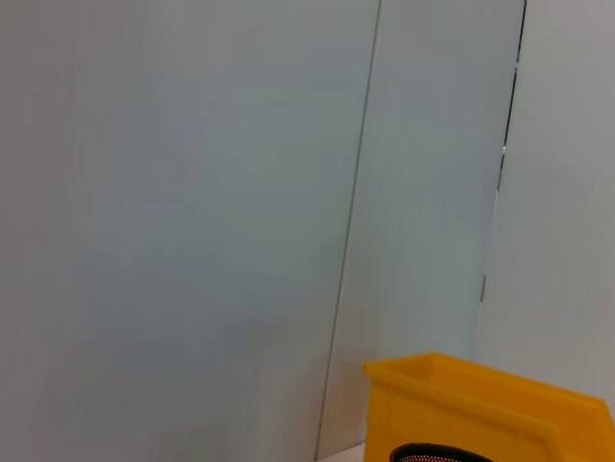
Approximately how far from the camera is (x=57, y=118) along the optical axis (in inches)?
14.29

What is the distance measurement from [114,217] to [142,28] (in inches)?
5.10

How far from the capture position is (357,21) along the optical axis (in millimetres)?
588

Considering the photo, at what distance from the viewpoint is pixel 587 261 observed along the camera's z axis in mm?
857

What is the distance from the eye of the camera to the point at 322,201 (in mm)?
578

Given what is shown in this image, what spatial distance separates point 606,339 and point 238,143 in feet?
2.110

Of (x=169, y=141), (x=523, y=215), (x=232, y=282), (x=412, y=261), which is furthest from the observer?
(x=523, y=215)

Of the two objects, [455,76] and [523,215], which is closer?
[455,76]

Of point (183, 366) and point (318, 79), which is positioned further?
point (318, 79)

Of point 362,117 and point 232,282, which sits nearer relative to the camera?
point 232,282

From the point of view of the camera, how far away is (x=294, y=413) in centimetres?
58.6

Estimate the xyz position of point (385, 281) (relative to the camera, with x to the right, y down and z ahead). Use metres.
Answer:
(0.101, 0.057, 0.694)

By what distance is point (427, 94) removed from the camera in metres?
0.715

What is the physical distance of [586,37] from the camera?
2.861ft

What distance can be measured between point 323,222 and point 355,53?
0.173 metres

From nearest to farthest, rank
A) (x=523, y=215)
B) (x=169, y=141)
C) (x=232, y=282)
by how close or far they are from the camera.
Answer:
(x=169, y=141) → (x=232, y=282) → (x=523, y=215)

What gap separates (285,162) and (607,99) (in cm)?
57.4

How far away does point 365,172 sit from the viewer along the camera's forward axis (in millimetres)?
631

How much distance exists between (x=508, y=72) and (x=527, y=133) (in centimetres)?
9.7

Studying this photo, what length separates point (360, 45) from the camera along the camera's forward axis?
0.596 meters

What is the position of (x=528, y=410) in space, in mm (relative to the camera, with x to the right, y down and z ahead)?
(228, 178, 594)

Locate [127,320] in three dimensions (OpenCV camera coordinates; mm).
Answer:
(-124, 63, 420)

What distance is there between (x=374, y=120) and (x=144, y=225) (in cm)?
30.8
